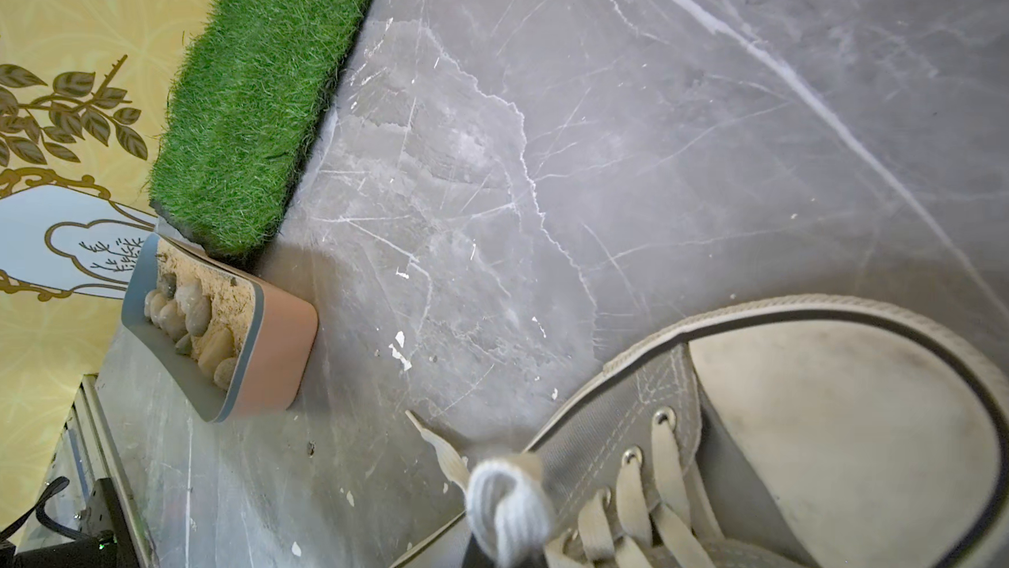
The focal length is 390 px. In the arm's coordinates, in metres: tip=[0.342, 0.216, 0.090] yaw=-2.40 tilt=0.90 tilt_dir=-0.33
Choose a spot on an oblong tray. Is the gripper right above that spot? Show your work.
Oblong tray: at (286, 359)
Where the gripper would land: (577, 486)
Gap right in the picture ≈ -0.215 m
Gap up in the picture ≈ 0.057 m
Picture right, in the arm's axes = (cos(yaw), sin(yaw)) = (cos(-2.40), sin(-2.40)) = (-0.737, -0.675)
Picture up, in the arm's axes = (-sin(yaw), cos(yaw)) = (0.675, -0.737)
Move = gap right * picture right + gap up * picture up = -0.215 * (-0.737, -0.675) + 0.057 * (0.675, -0.737) = (0.197, 0.103) m
Target = tip + move = (0.342, 0.216) + (0.197, 0.103) = (0.539, 0.319) m
Length of the move = sqrt(0.197^2 + 0.103^2) = 0.222 m
Lined up (within 0.02 m)? 0.222 >= 0.02, so no
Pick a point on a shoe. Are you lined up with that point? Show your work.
Shoe: at (829, 424)
Where the gripper would land: (577, 486)
Gap right in the picture ≈ 0.072 m
Gap up in the picture ≈ 0.019 m
Picture right, in the arm's axes = (cos(yaw), sin(yaw)) = (cos(-2.40), sin(-2.40)) = (-0.737, -0.675)
Picture up, in the arm's axes = (-sin(yaw), cos(yaw)) = (0.675, -0.737)
Move = gap right * picture right + gap up * picture up = 0.072 * (-0.737, -0.675) + 0.019 * (0.675, -0.737) = (-0.040, -0.063) m
Target = tip + move = (0.342, 0.216) + (-0.040, -0.063) = (0.302, 0.153) m
Length of the move = sqrt((-0.040)^2 + (-0.063)^2) = 0.075 m
Lined up (within 0.02 m)? 0.075 >= 0.02, so no
